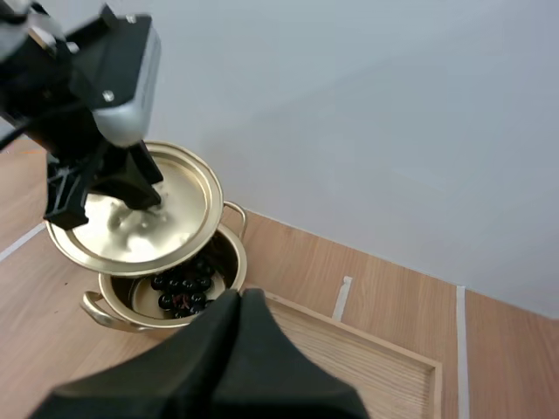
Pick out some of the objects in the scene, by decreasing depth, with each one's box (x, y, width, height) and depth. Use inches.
- wooden tray: [266, 292, 176, 127], 15.2 in
- gold metal pot: [80, 203, 167, 134], 14.5 in

